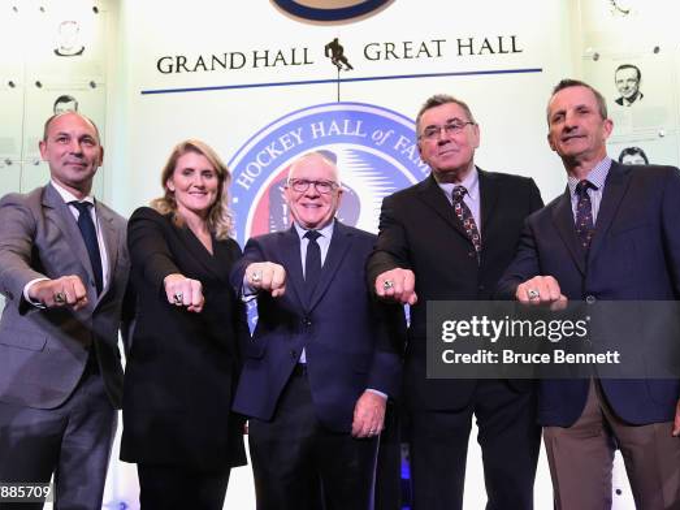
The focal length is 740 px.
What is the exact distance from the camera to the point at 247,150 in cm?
444

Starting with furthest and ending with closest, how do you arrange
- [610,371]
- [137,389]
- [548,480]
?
[548,480] → [137,389] → [610,371]

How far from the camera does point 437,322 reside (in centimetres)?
241

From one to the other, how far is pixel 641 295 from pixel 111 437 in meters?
1.99

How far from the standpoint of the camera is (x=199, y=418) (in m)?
2.46

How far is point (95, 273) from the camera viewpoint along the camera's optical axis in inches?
113

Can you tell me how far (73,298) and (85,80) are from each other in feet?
9.50

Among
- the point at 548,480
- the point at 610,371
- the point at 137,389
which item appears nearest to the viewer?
the point at 610,371

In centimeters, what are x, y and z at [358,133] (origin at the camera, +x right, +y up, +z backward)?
(11, 72, -437)

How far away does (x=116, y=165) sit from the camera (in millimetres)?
4604

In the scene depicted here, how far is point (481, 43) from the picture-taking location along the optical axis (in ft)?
14.3

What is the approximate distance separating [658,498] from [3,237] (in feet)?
7.71

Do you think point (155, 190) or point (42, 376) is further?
point (155, 190)

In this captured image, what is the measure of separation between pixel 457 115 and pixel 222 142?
84.6 inches

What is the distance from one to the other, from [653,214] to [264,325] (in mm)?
1297

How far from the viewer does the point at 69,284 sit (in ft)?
7.37

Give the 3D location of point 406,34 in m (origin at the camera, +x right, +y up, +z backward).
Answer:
(0.40, 1.33, -4.44)

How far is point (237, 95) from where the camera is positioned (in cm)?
452

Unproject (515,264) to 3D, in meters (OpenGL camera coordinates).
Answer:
(0.57, -0.03, -2.36)

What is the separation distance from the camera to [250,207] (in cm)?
438

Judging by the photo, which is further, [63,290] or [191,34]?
[191,34]

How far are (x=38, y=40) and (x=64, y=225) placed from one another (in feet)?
7.90

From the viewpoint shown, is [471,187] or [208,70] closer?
[471,187]
